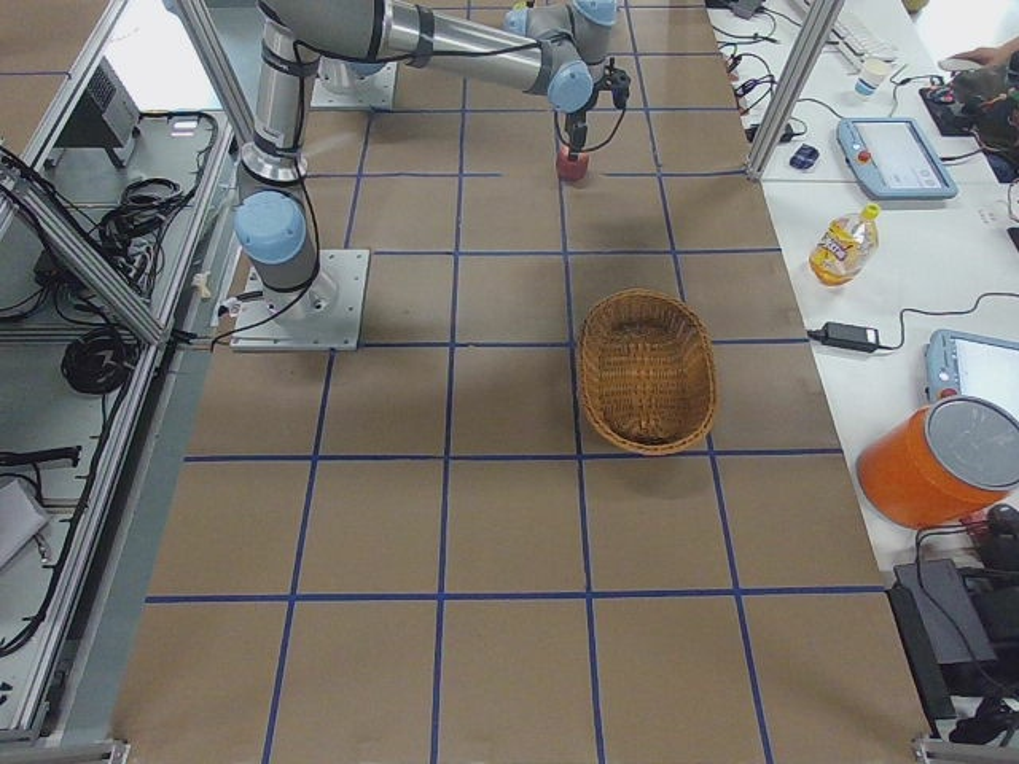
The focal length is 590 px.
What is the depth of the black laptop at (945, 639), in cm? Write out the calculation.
Endpoints: (903, 653), (987, 625)
Actual size ≈ 13.6 cm
Size in the image = √((987 − 903)² + (653 − 625)²) = 89 px
Depth = focal length × actual size ÷ size in the image = 590 × 13.6 ÷ 89 = 90.2 cm
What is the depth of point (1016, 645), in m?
0.891
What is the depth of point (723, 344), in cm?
117.7
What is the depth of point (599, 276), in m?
1.266
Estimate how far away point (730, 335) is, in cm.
118.5
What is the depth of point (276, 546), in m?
0.986
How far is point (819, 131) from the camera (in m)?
1.609
